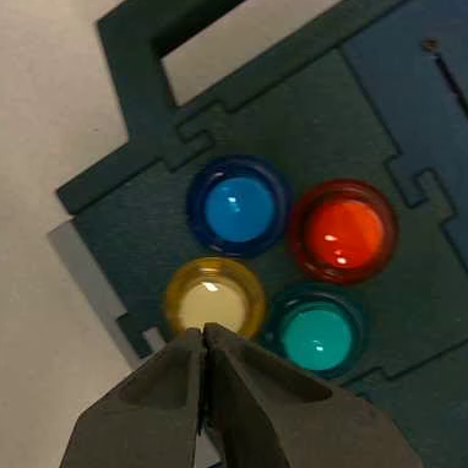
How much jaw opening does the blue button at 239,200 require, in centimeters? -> Best guess: 2.1 centimeters.
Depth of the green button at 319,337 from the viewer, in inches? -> 6.4 inches from the camera.
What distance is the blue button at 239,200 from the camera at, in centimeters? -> I'd say 15.9 centimeters.
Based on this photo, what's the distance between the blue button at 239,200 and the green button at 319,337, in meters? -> Close to 0.050 meters.
